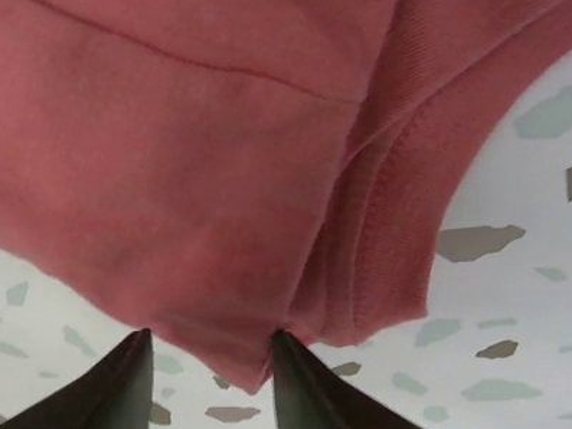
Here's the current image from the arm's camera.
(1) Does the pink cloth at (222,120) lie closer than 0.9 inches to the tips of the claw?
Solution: no
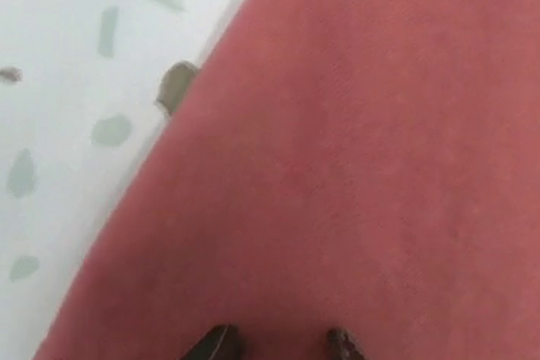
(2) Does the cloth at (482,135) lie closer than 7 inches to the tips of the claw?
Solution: yes
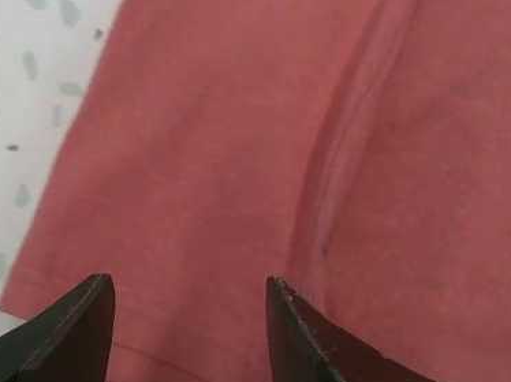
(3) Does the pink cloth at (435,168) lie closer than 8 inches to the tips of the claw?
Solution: yes
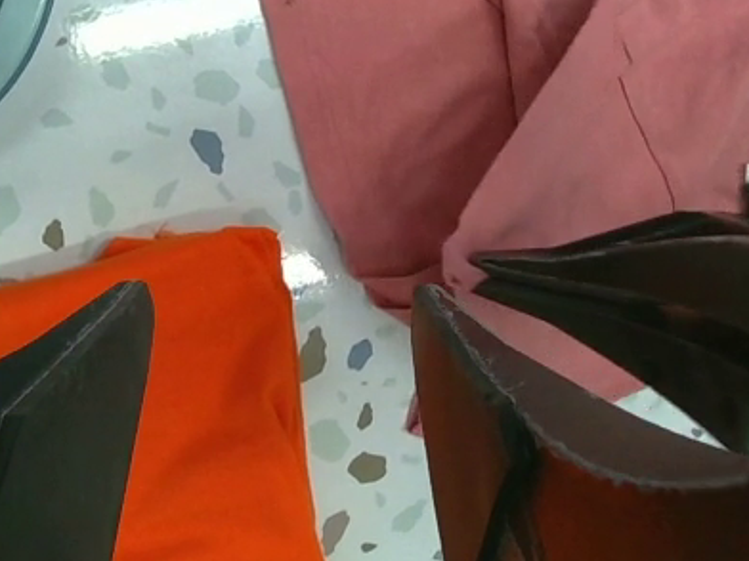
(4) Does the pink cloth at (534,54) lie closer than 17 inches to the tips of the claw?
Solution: yes
